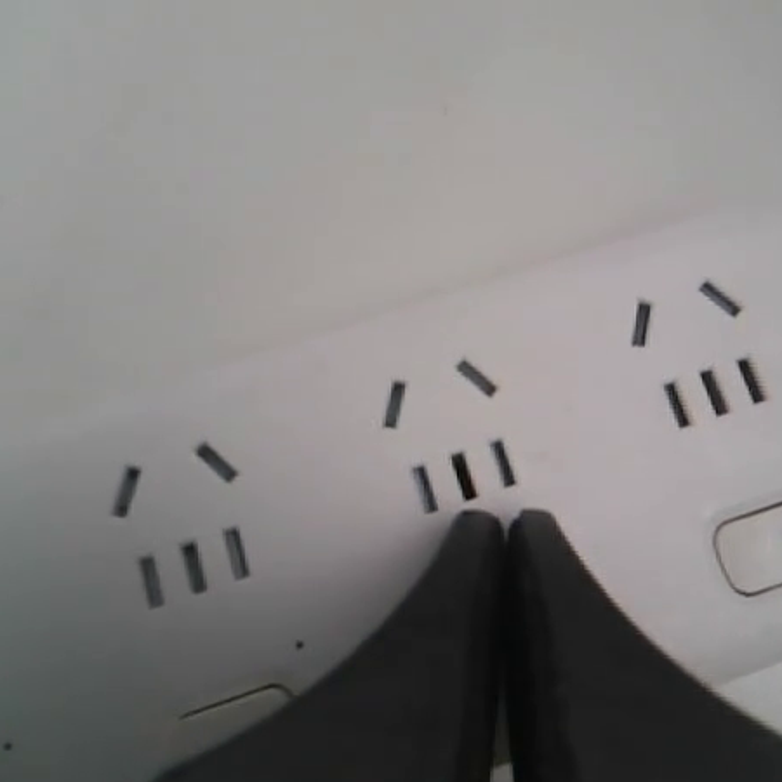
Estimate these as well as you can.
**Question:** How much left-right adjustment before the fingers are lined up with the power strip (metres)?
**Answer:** 0.032 m right

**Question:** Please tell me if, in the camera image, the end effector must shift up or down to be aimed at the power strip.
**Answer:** Up

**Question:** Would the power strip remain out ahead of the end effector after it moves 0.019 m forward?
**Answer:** Yes

